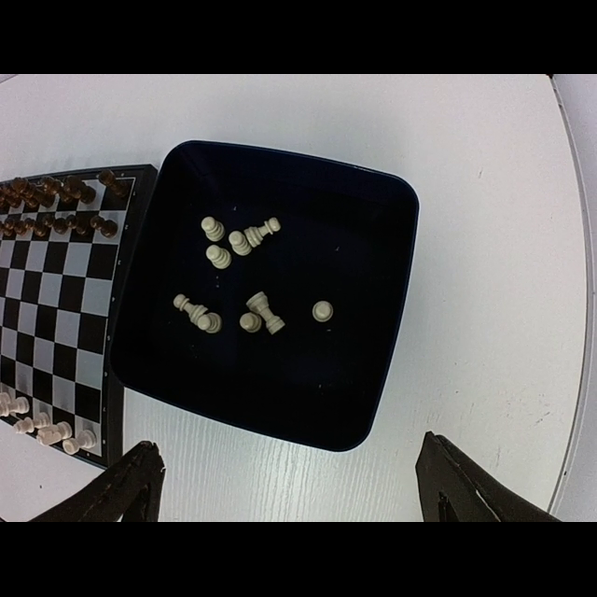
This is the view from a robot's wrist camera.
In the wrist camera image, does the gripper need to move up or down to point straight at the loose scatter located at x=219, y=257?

up

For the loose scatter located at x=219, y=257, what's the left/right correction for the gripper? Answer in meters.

0.052 to the left

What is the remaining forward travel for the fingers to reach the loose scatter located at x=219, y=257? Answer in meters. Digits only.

0.165

